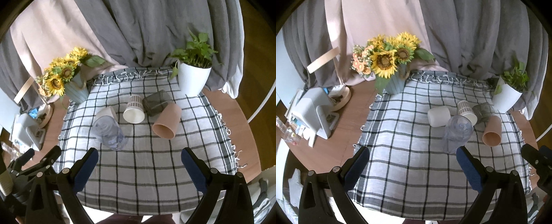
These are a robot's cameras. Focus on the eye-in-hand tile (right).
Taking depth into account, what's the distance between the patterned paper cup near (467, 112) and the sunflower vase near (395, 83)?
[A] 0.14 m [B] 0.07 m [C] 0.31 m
[C] 0.31 m

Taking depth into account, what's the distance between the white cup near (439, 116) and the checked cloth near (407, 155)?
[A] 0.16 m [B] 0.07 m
[A] 0.16 m

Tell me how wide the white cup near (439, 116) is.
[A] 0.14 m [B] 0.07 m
[B] 0.07 m

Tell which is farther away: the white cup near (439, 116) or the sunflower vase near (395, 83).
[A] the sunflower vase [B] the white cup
[A] the sunflower vase

